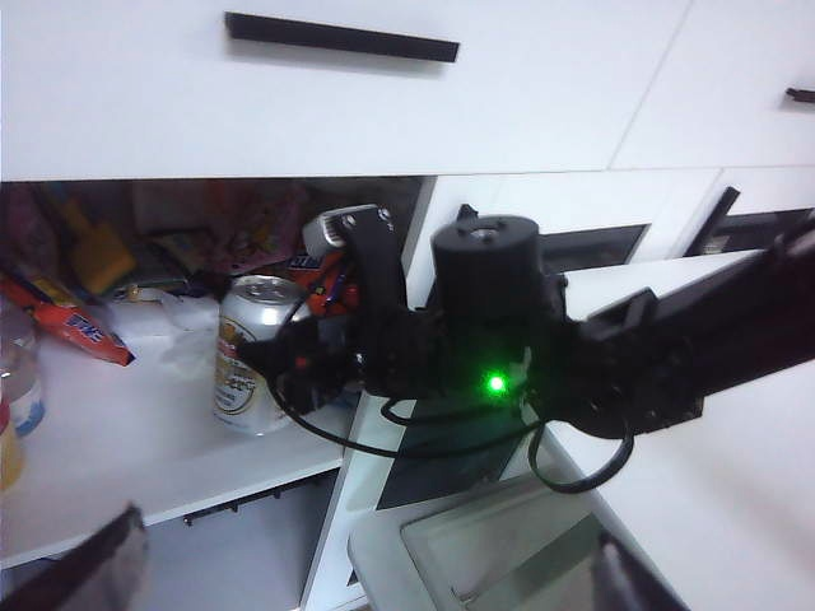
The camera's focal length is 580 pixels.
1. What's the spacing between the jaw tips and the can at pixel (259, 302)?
35.1 cm
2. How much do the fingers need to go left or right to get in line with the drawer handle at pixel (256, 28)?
8.5 cm to the left
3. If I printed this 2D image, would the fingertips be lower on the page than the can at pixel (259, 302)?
yes
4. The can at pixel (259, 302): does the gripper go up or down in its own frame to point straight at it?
down
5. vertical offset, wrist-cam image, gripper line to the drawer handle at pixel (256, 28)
5.8 cm up
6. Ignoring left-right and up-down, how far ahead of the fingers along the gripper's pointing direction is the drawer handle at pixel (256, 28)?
29.9 cm
